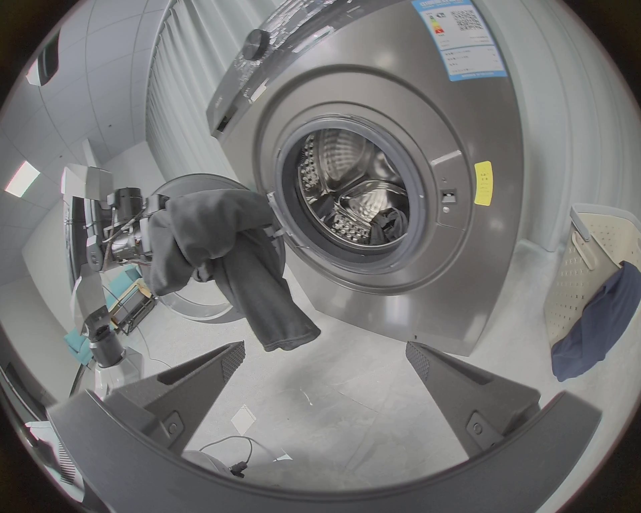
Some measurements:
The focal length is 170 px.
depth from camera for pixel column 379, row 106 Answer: The depth is 0.170 metres.
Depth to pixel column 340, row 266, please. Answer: I'd estimate 0.427 metres.
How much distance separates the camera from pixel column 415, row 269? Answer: Maybe 0.297 metres.
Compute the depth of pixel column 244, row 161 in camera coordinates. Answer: It's 0.378 metres away.
